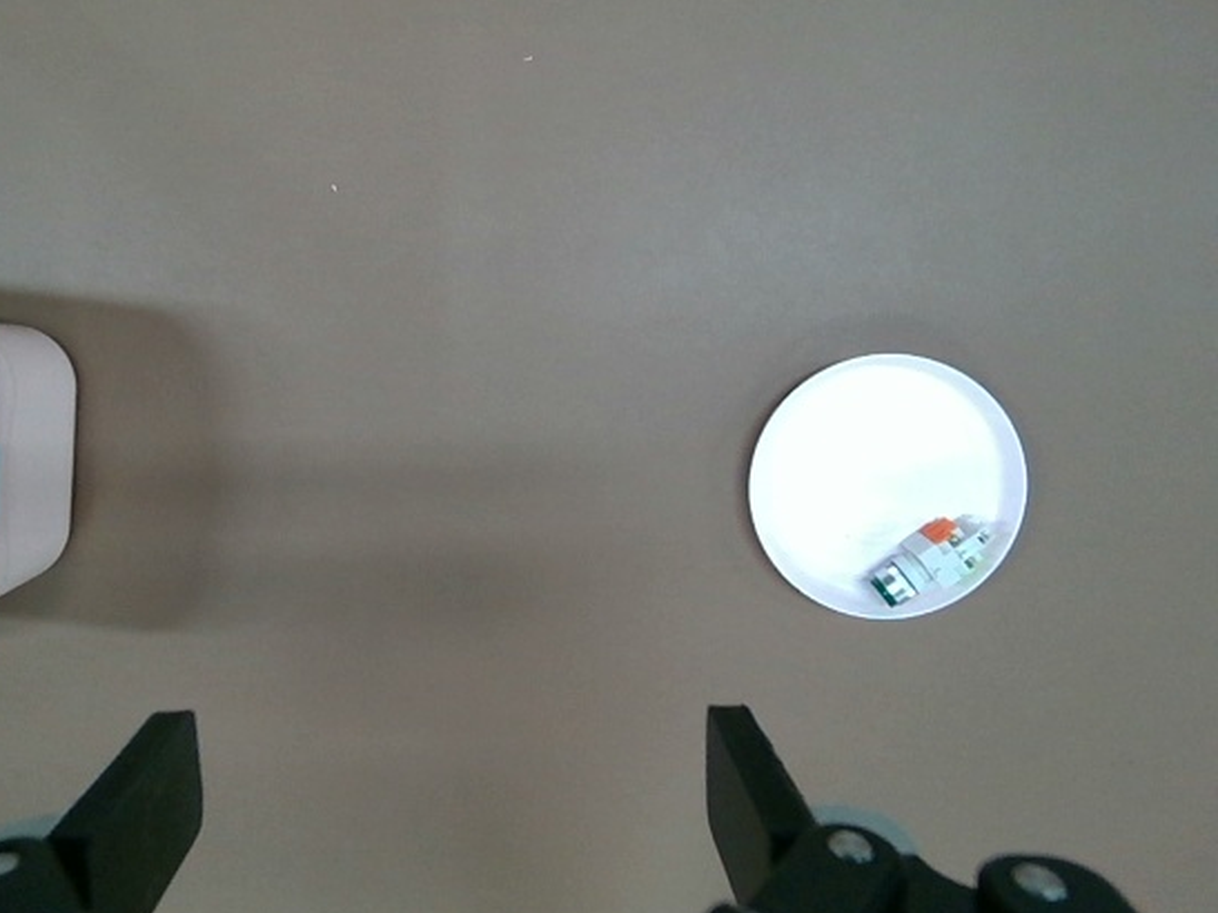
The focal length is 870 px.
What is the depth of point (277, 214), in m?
0.640
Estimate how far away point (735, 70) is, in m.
0.593
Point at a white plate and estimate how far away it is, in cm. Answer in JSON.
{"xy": [889, 442], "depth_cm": 59.8}
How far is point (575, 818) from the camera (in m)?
0.653
